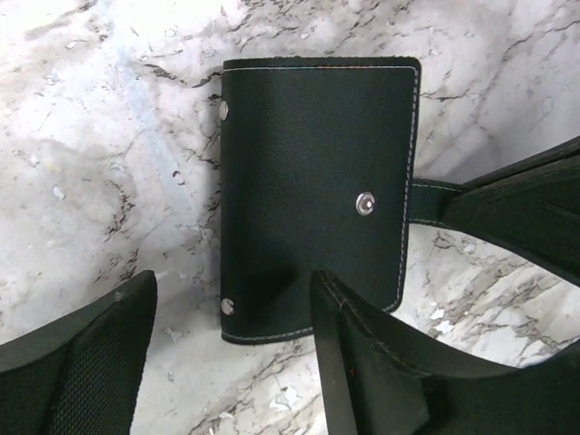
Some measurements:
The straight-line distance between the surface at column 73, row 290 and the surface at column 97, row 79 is 7 cm.
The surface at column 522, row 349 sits 27 cm from the camera.
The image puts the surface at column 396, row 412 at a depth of 7 cm.
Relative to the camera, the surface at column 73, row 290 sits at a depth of 15 cm.
